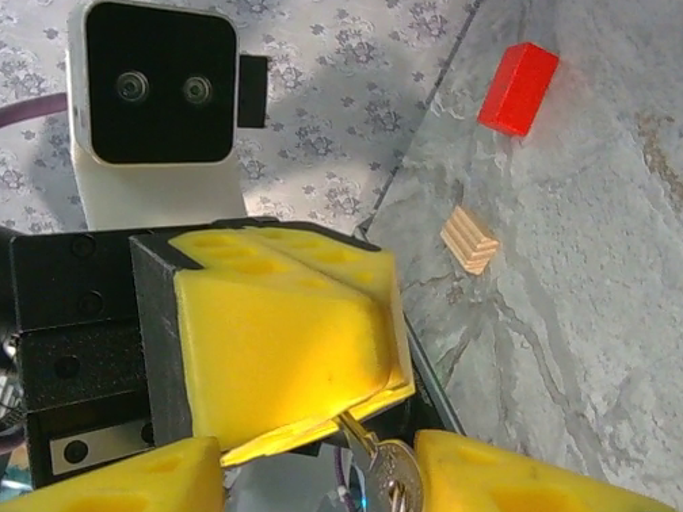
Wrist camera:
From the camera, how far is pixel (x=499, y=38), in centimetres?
Its depth is about 49.1 cm.
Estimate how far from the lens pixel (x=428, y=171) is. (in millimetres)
Around 541 mm.
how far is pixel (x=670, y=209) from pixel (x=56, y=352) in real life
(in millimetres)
Best guess: 274 mm.
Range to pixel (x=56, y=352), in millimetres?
It's about 130 mm away.
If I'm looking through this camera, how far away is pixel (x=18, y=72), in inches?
Approximately 21.8 in.
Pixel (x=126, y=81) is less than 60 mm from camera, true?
No
